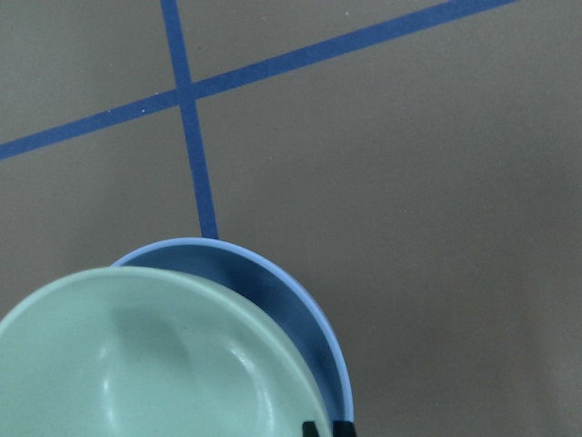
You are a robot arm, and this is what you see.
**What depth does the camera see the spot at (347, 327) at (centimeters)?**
Roughly 21.7 centimeters.

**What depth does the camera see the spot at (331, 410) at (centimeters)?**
Roughly 20.2 centimeters.

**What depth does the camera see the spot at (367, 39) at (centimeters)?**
Roughly 21.9 centimeters.

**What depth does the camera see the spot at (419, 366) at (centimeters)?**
Roughly 20.8 centimeters.

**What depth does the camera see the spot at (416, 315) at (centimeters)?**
Roughly 20.9 centimeters.

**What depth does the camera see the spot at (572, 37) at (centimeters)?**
Roughly 19.5 centimeters.

